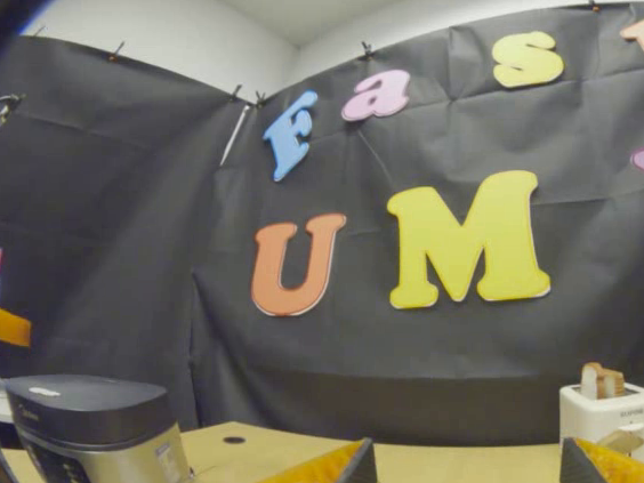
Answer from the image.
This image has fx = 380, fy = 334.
Prompt: Distance from camera: which is greater, the spot at 492,392 or the spot at 224,319?
Response: The spot at 224,319

